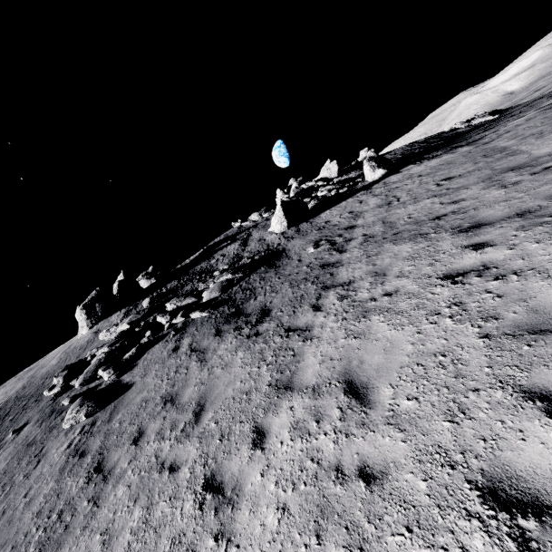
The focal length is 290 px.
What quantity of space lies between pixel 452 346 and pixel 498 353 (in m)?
0.59

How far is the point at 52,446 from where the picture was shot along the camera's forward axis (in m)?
9.15

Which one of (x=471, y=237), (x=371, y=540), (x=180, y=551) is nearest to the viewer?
(x=371, y=540)

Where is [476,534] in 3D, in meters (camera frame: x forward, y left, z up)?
(2.39, -1.65, -2.13)

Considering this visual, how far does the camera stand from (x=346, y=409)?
4.44 meters

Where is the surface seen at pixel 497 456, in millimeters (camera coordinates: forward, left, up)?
(2761, -2092, -1712)

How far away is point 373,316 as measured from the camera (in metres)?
6.27

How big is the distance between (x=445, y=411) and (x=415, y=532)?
52.0 inches

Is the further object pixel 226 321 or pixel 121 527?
pixel 226 321

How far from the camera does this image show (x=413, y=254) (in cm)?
771

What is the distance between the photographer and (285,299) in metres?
10.3

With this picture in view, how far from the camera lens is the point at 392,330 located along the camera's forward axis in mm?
5460

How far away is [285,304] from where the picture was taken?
9.94 metres

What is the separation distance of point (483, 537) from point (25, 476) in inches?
452

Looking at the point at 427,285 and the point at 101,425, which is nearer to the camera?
the point at 427,285

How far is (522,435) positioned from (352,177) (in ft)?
99.3

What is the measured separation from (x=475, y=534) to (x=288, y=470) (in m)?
2.35

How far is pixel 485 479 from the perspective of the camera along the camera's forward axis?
8.75 feet

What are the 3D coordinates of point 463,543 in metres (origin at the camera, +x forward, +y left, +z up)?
(2.39, -1.55, -2.21)

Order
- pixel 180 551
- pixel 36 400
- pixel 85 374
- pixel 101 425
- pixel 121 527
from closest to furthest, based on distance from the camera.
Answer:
pixel 180 551 → pixel 121 527 → pixel 101 425 → pixel 85 374 → pixel 36 400

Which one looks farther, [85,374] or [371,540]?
[85,374]

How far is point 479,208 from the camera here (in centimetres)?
797

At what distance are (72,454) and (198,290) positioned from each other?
9919mm
